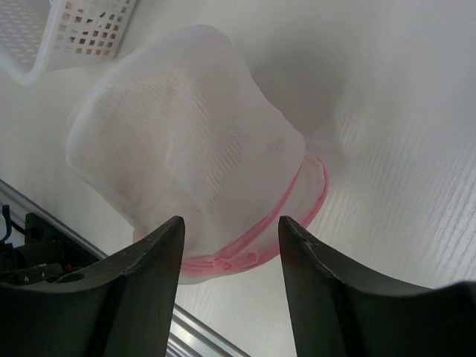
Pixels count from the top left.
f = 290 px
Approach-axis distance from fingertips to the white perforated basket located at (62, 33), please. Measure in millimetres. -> ~198 mm
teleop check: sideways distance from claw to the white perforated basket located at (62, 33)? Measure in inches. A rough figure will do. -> Left 6 in
